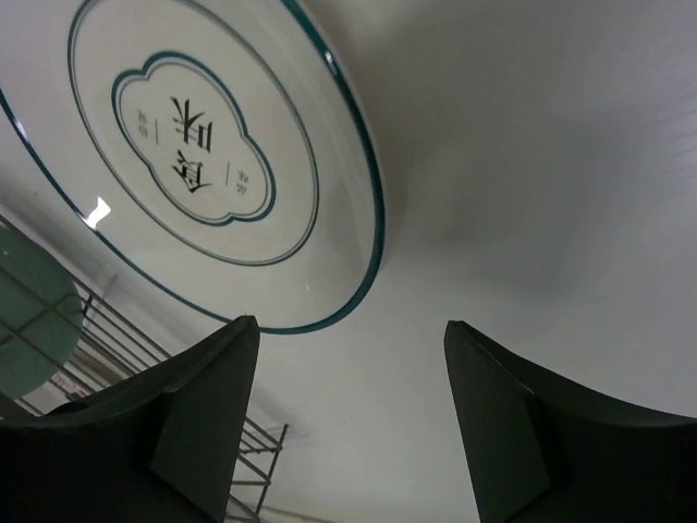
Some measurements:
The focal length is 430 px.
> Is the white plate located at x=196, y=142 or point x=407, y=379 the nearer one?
The white plate located at x=196, y=142, it seems.
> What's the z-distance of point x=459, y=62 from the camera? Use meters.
The camera is 0.127 meters from point x=459, y=62.
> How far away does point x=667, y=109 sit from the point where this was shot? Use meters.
About 0.114 meters from the camera.
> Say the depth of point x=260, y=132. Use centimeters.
About 17.5 centimeters from the camera.
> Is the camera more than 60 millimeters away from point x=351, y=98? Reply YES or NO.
YES.
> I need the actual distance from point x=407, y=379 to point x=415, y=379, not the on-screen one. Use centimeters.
My estimate is 0.5 centimeters.
